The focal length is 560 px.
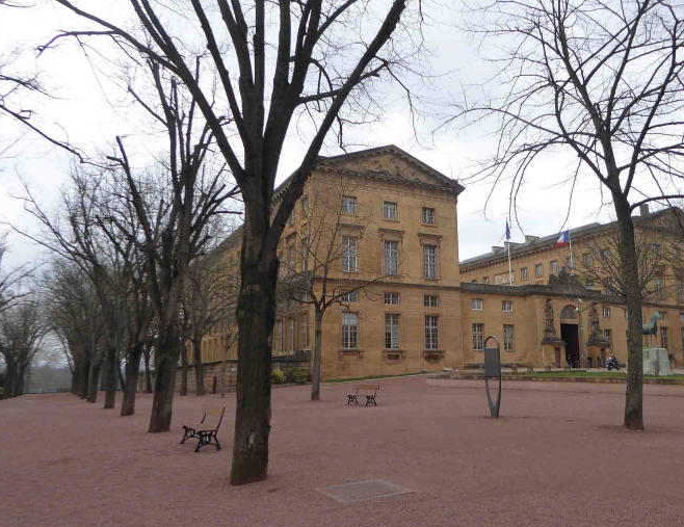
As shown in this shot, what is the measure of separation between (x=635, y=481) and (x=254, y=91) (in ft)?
23.2

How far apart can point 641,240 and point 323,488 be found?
31.6 meters

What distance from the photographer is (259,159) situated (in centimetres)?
766

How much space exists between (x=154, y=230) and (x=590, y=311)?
4334 cm

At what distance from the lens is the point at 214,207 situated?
14799mm

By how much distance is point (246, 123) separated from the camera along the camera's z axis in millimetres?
7866

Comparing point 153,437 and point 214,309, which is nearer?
point 153,437

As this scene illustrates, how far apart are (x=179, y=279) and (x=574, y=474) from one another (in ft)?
33.2

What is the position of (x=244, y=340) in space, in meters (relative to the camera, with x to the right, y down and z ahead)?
(-1.24, 0.98, 7.25)

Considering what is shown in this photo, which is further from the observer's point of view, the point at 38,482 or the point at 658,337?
the point at 658,337

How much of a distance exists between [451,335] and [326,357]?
1105cm

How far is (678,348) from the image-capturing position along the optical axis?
56657 mm

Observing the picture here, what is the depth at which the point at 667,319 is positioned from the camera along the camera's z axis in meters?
57.2

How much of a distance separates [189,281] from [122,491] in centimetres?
2336

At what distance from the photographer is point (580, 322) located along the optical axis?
49.5 m

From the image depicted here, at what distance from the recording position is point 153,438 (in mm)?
12633

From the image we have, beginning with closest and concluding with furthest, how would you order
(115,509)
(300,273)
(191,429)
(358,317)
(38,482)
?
1. (115,509)
2. (38,482)
3. (191,429)
4. (300,273)
5. (358,317)

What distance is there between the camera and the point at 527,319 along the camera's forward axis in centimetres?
4858

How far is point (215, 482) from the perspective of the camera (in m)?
7.41

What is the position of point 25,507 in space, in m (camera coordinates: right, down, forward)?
(-3.70, 2.85, 6.72)

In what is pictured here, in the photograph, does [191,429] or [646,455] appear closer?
[646,455]

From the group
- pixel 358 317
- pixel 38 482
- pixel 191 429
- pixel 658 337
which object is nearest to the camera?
pixel 38 482

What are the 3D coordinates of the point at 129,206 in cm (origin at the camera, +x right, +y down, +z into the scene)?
(-723, -195, 1925)
